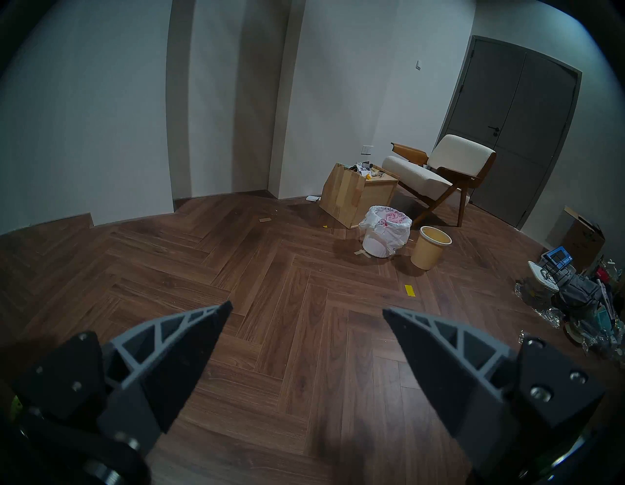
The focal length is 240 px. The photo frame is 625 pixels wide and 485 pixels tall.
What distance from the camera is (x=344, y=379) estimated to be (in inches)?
32.23

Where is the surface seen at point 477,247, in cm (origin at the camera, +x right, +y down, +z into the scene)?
(146.5, 4.2, 194.0)

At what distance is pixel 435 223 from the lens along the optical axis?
2.182 metres

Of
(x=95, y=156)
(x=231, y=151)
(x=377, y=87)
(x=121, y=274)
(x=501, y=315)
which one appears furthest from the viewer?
(x=377, y=87)

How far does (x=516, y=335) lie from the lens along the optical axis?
44.61 inches

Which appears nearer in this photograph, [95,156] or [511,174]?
[95,156]

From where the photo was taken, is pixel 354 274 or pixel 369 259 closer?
pixel 354 274

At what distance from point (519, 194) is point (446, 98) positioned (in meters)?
1.607

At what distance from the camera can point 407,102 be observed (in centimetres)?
256.7

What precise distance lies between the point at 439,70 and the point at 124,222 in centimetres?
363.0

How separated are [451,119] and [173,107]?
352.2 cm

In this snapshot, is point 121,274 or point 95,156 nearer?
point 121,274

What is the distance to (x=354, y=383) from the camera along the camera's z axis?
2.663 ft

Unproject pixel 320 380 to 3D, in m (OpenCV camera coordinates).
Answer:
(0.041, 0.481, 0.801)

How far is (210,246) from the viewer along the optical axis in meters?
1.282

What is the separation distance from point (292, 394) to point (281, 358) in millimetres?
131

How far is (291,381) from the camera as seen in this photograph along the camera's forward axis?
2.557ft

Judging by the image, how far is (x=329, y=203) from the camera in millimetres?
1870

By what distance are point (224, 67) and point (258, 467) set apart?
1.955 metres

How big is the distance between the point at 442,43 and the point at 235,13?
2533mm

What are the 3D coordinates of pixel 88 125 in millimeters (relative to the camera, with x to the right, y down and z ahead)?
(-1118, -592, 967)

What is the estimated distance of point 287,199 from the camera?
1.969m

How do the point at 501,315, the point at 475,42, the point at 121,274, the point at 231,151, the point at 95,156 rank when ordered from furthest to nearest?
the point at 475,42
the point at 231,151
the point at 501,315
the point at 95,156
the point at 121,274
